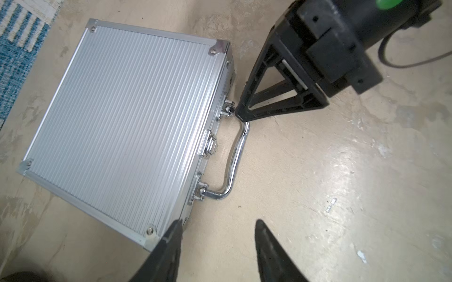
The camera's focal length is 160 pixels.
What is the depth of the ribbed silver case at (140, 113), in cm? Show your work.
Real span ≈ 20.1 cm
Edge pixels: (92, 215), (179, 34)
Span in pixels = sqrt((179 - 92)^2 + (215 - 34)^2) = 201 px
Depth = focal length * real span / span in pixels = 160 * 20.1 / 201 = 16.0 cm
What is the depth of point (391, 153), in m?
0.170
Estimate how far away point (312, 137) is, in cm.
18.8
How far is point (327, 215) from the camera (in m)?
0.171
